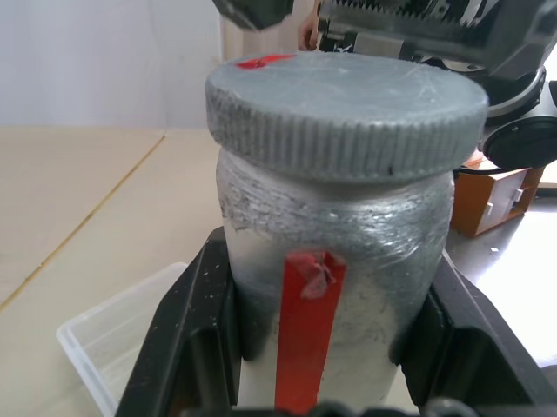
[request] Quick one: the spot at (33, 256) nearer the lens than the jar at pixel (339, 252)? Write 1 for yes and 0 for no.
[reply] 0
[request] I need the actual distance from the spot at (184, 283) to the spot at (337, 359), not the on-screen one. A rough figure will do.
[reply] 3 centimeters
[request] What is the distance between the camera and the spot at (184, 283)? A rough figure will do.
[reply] 7 centimeters
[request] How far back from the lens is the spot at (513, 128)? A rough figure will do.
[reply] 28 centimeters
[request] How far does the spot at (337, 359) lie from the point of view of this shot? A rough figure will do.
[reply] 7 centimeters
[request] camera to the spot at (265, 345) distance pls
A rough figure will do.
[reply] 7 centimeters
